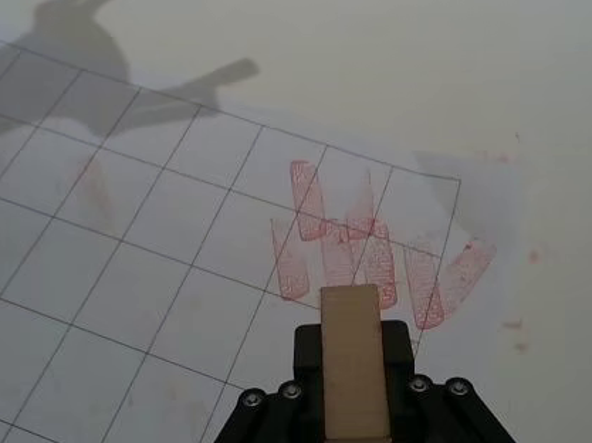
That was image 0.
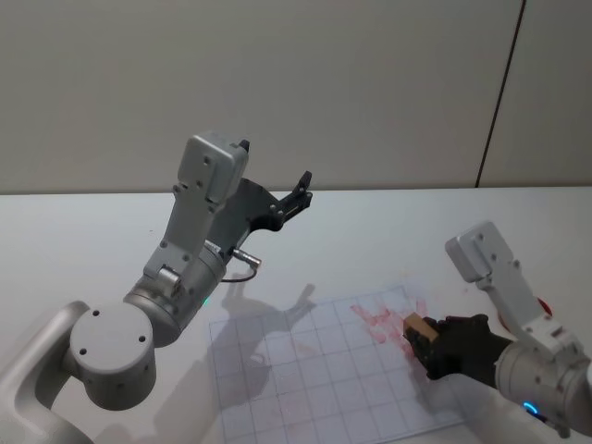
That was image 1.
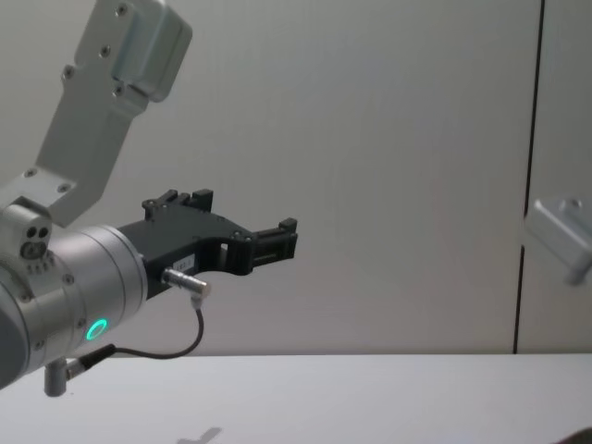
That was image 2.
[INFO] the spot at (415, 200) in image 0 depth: 25.7 centimetres
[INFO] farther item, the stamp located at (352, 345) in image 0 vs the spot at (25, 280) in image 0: the spot at (25, 280) in image 0
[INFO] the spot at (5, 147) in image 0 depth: 27.4 centimetres
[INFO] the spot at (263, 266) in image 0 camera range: 24.4 centimetres
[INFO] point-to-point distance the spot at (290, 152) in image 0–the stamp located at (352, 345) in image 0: 13.2 centimetres
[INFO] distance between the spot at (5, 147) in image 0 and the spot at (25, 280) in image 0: 7.3 centimetres
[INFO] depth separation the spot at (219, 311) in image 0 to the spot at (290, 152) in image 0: 3.6 centimetres
